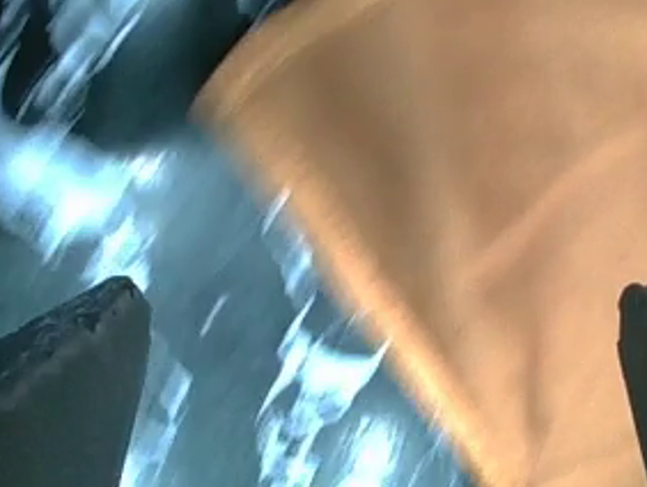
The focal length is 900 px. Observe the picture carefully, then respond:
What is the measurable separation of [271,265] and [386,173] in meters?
0.031

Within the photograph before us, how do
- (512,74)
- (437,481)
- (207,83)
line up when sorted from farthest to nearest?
(437,481)
(512,74)
(207,83)

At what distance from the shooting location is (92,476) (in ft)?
0.402

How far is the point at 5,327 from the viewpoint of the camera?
17.6cm

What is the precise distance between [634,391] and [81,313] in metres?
0.083

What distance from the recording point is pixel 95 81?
0.160 meters

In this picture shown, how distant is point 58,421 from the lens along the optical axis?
0.109m

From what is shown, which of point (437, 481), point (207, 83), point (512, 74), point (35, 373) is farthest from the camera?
point (437, 481)

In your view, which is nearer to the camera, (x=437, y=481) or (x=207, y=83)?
(x=207, y=83)

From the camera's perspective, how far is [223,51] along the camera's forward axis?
16.5cm

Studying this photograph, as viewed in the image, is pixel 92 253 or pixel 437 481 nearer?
pixel 92 253

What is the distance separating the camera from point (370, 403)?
21.9 cm

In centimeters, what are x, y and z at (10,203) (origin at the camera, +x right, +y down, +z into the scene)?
(-5.6, -0.7, 16.5)

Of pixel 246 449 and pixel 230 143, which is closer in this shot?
pixel 230 143

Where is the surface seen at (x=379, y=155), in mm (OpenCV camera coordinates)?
(12, -19, 186)

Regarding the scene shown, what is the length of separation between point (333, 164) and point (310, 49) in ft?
0.083

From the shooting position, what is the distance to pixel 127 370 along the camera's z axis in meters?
0.138

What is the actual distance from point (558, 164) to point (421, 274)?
4.1 centimetres

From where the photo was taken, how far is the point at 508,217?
0.206m

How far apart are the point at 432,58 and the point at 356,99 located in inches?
0.71

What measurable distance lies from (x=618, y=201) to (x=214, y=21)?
0.364ft

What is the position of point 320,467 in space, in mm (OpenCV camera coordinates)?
(0, 54, 223)

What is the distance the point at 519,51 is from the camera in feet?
0.612
